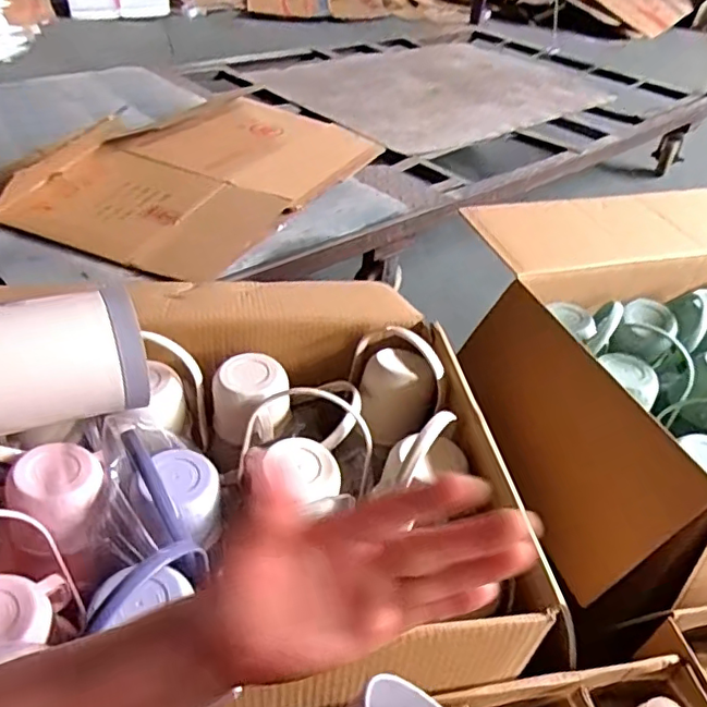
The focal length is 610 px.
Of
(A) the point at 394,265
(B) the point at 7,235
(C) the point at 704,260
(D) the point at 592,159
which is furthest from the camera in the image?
(D) the point at 592,159

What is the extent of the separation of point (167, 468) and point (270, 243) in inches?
27.25

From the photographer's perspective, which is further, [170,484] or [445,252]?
[445,252]

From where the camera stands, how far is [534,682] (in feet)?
1.887

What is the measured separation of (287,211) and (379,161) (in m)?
0.487

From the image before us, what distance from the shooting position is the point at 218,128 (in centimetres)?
161.1

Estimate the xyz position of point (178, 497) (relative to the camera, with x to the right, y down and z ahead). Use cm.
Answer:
(-18.4, 15.1, 62.9)

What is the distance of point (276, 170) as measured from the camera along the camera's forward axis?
1490 mm

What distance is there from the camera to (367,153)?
5.509 ft

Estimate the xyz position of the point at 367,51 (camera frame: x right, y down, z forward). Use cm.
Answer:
(5.4, -118.2, 248.4)

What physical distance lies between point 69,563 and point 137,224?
0.786 m

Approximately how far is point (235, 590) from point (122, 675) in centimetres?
7.6

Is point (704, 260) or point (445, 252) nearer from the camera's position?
point (704, 260)

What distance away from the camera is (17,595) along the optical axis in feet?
1.738

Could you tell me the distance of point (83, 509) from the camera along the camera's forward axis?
62.3cm

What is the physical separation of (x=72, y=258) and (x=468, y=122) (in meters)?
1.462

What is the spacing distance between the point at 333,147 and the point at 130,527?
4.046ft

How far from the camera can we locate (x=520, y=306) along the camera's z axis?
3.041 feet

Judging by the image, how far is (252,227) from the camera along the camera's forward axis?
1.229m

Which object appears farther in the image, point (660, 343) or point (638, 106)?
point (638, 106)

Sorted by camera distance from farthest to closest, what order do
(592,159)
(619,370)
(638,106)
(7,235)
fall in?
(638,106)
(592,159)
(7,235)
(619,370)

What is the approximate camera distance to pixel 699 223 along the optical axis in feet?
3.691

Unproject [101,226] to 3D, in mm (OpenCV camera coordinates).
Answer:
(-512, -258, 1251)
